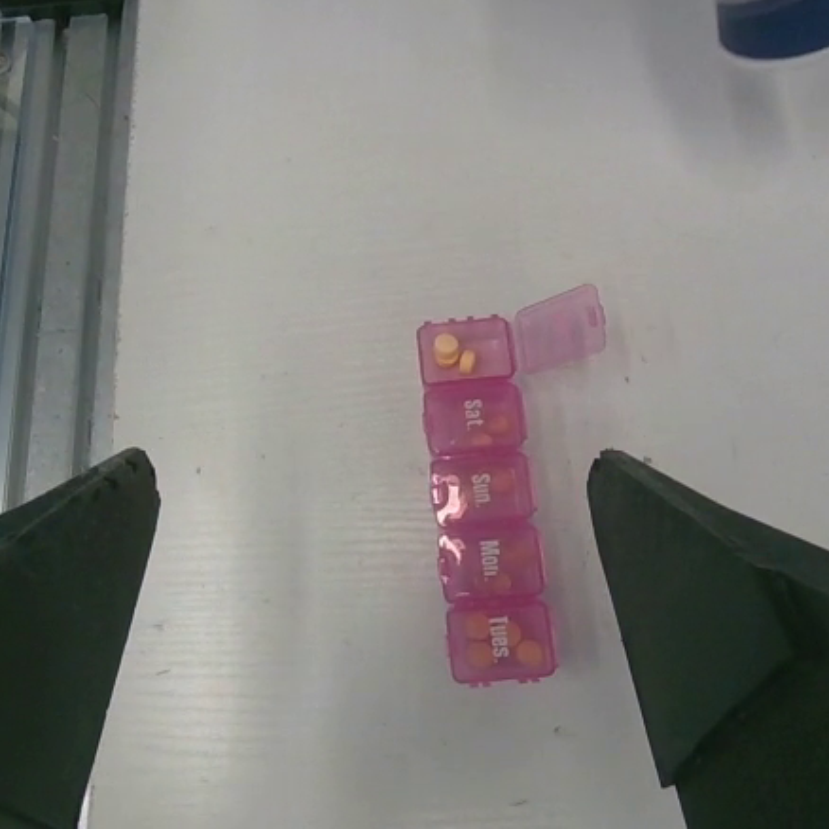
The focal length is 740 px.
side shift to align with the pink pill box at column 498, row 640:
4.4 centimetres to the right.
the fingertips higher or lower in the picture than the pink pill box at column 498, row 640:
Higher.
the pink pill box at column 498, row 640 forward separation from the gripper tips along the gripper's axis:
1.6 centimetres.
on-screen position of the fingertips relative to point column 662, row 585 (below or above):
Above.
